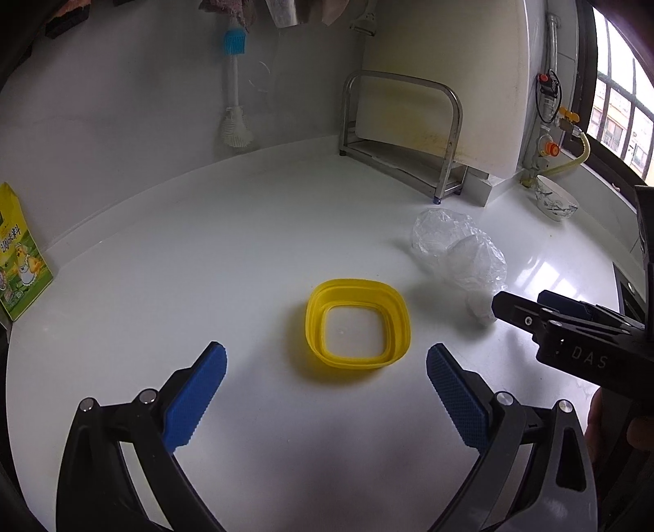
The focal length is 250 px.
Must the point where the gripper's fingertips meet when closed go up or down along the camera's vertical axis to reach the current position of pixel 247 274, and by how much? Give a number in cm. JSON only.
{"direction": "up", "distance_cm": 3.5}

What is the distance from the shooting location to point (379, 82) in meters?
0.300

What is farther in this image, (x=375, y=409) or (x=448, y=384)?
(x=375, y=409)

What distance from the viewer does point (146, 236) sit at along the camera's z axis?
0.254m

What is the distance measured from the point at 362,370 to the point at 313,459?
0.224 ft

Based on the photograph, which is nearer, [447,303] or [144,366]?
[144,366]

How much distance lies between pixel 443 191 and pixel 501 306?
0.751ft

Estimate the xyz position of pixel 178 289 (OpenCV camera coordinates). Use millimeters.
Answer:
(-136, 14, 201)

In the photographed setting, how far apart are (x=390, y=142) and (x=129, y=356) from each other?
42.7 cm

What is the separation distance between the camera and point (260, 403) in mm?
140

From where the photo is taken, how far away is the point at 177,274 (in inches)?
8.39

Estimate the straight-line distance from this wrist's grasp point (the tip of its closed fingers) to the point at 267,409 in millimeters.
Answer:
63

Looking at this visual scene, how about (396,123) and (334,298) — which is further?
(396,123)

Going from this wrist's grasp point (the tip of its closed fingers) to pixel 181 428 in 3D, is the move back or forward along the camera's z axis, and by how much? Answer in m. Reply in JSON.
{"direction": "back", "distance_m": 0.069}

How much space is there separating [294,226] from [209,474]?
243 mm

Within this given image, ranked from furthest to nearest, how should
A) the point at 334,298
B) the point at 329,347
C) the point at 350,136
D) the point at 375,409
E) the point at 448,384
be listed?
the point at 350,136 > the point at 334,298 > the point at 329,347 > the point at 375,409 > the point at 448,384

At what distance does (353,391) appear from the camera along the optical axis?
0.150 meters

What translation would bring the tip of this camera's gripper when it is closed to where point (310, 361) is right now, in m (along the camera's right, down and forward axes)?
(-0.011, 0.025, 0.033)

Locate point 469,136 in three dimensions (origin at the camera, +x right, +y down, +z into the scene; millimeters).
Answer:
(178, -172, 241)

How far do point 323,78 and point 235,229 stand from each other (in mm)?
293

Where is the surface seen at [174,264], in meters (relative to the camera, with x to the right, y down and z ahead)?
(-0.156, -0.010, 0.222)

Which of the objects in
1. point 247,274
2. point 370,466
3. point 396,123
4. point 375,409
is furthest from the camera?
point 396,123

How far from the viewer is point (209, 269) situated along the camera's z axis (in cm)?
22.0

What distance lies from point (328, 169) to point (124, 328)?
36.0 centimetres

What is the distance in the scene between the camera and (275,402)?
14.2 centimetres

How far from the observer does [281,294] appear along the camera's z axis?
20.3 cm

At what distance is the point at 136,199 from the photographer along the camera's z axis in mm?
261
